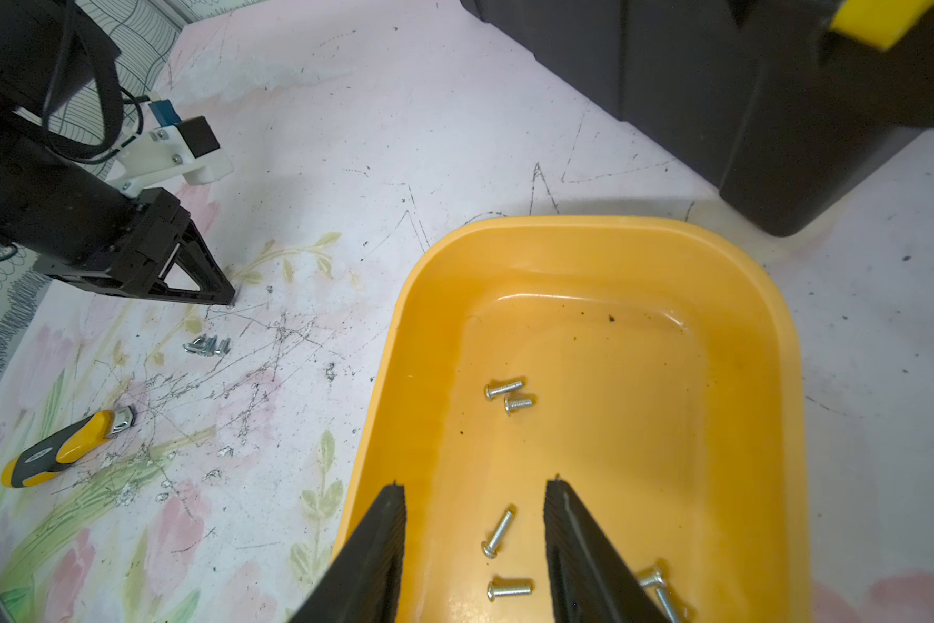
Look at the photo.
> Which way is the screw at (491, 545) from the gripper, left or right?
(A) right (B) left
(A) right
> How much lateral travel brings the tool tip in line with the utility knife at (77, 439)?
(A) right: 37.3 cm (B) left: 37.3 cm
(B) left: 37.3 cm
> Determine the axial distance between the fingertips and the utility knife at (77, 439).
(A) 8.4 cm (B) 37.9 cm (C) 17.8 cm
(C) 17.8 cm
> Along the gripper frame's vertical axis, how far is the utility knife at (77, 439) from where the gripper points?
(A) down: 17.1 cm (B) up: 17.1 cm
(A) down: 17.1 cm
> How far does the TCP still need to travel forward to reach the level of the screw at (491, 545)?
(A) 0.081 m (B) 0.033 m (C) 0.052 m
(C) 0.052 m
